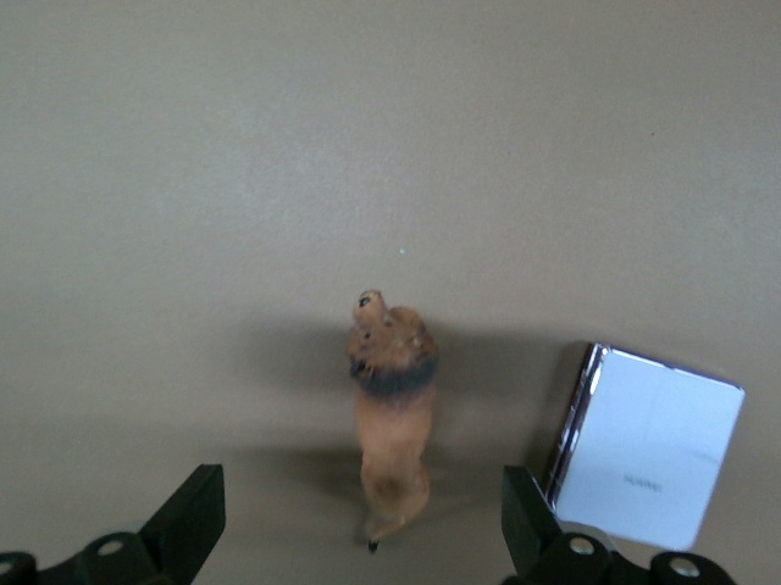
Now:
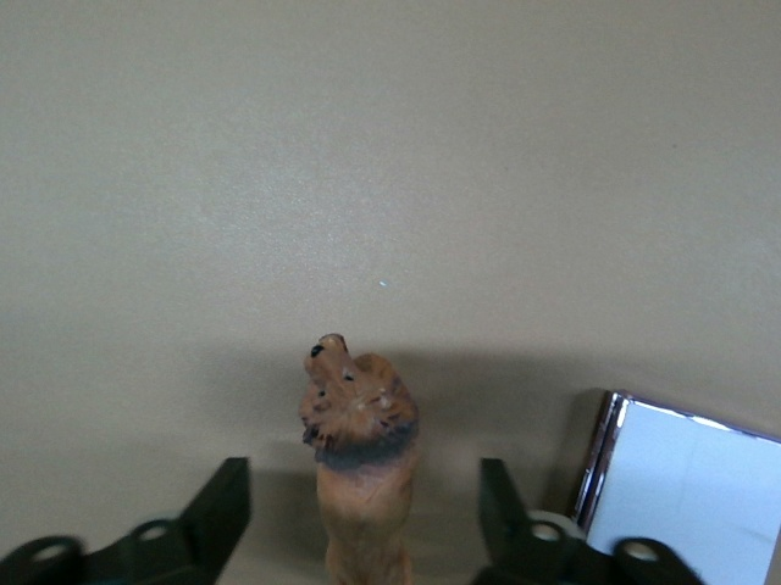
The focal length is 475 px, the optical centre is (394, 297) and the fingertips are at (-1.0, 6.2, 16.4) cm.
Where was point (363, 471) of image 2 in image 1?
[397, 397]
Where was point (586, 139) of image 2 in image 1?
[577, 127]
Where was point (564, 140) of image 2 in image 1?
[558, 128]
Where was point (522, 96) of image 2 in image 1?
[523, 89]
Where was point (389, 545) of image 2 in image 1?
[414, 459]
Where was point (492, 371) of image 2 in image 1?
[494, 326]
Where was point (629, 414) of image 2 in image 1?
[606, 363]
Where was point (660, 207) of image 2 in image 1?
[639, 187]
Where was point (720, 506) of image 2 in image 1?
[678, 435]
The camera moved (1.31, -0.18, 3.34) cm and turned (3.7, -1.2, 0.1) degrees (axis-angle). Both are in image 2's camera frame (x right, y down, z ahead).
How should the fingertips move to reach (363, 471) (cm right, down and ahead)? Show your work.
In image 1: (397, 397)
Lens distortion: small
Without the rotation = (397, 397) rotated by (-3.7, 1.2, -0.1) degrees = (407, 430)
Disparity in x = 407 - 363 = 44 px
Pixels from centre = 407 - 394 = 13 px
Depth = (focal length · move right - pixels from centre · move ahead) / disparity = (475 · 1.31 - 13 · 3.34) / 44 = (622.25 - 43.42) / 44 = 578.83 / 44 = 13.2 cm
Right of the camera = (x - centre x) · depth / focal length = (363 - 394) · 13.2 / 475 = -0.9 cm
Down from the camera = (y - centre y) · depth / focal length = (471 - 297) · 13.2 / 475 = 4.8 cm
From the fingertips = (right, down, depth) - fingertips = (-0.9, 4.8, 13.2) - (-1.0, 6.2, 16.4) = (0.1, -1.4, -3.2) cm
Is that point where the fingertips would close? maybe
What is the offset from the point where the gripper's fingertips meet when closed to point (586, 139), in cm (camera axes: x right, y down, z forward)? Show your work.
In image 1: (577, 127)
Lens distortion: small
Without the rotation = (577, 127) rotated by (-3.7, 1.2, -0.1) degrees = (584, 159)
Disparity in y = 159 - 139 = 20 px
Pixels from centre = 159 - 297 = -138 px
Depth = (focal length · move down - pixels from centre · move ahead) / disparity = (475 · (-0.18) - (-138) · 3.34) / 20 = (-85.5 - (-460.92)) / 20 = 375.42 / 20 = 18.8 cm
Right of the camera = (x - centre x) · depth / focal length = (586 - 394) · 18.8 / 475 = 7.6 cm
Down from the camera = (y - centre y) · depth / focal length = (139 - 297) · 18.8 / 475 = -6.3 cm
From the fingertips = (right, down, depth) - fingertips = (7.6, -6.3, 18.8) - (-1.0, 6.2, 16.4) = (8.6, -12.5, 2.4) cm
Is that point where the fingertips would close? no
